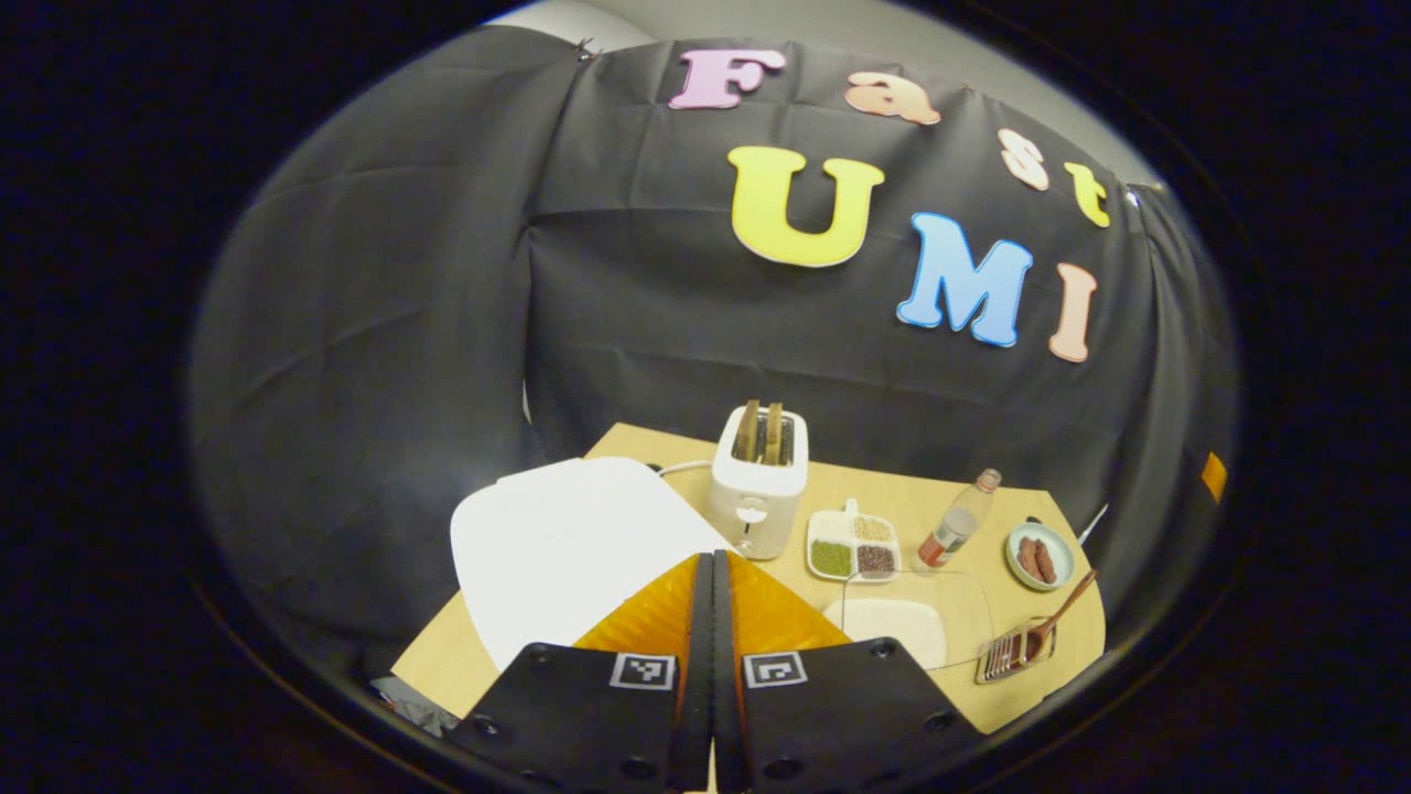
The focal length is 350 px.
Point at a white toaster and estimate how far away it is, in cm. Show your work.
Pixel: (756, 467)
Edge pixels: (712, 466), (801, 492)
Size in pixels = √((801 - 712)² + (492 - 466)²) = 93 px
Actual size ≈ 13.4 cm
Depth = focal length · actual size / size in pixels = 350 · 13.4 / 93 = 50.4 cm
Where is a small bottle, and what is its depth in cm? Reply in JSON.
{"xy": [967, 511], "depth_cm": 39.1}
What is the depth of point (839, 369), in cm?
80.8
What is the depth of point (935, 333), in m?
0.711
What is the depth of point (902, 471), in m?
0.883
